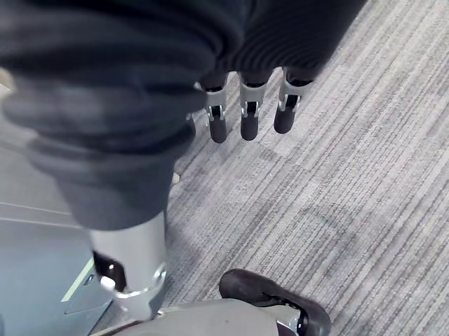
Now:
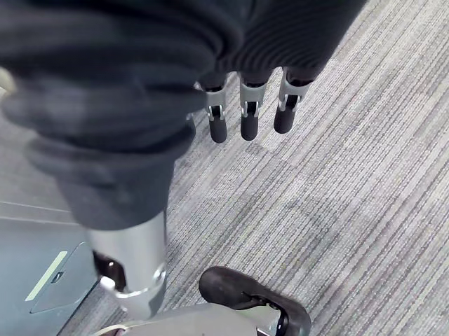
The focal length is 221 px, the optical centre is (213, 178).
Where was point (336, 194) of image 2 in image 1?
[351, 196]
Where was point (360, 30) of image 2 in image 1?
[367, 36]
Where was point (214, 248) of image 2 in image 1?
[232, 252]
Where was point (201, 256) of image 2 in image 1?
[220, 259]
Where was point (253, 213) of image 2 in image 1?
[269, 217]
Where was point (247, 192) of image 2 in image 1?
[262, 197]
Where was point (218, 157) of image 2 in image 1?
[233, 164]
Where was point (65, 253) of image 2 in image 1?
hidden
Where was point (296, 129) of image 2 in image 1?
[308, 134]
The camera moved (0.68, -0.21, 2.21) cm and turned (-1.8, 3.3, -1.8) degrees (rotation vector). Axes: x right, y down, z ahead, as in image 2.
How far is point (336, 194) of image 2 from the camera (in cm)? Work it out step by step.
In image 1: (351, 196)
Lens distortion: small
With the camera's turn undone = (351, 196) rotated by (1.8, -3.3, 1.8) degrees = (333, 193)
Parallax in x = 333 - 336 = -3 px, too small to triangulate
Depth by eye: about 39.9 cm
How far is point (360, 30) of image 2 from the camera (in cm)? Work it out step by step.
In image 1: (367, 36)
Lens distortion: small
With the camera's turn undone = (367, 36) rotated by (1.8, -3.3, 1.8) degrees = (356, 36)
Parallax in y = 36 - 30 = 6 px, too small to triangulate
Depth by eye: about 47.0 cm
